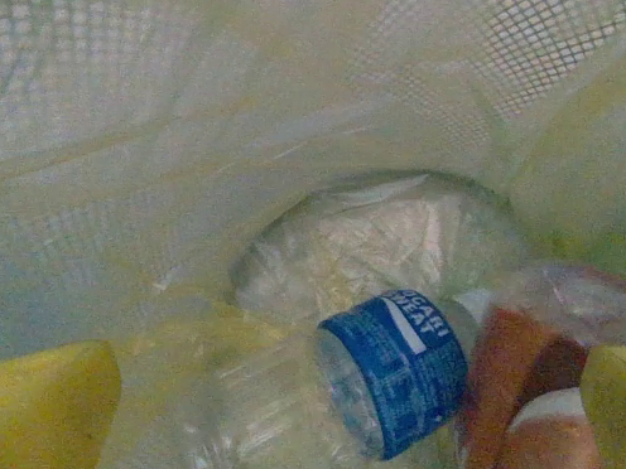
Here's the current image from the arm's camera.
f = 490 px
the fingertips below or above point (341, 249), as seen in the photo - below
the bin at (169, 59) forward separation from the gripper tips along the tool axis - 4.0 centimetres
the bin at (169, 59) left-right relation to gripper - left
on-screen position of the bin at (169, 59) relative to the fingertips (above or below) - above
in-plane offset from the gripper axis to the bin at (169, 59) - left by 4.0 centimetres, up by 4.9 centimetres
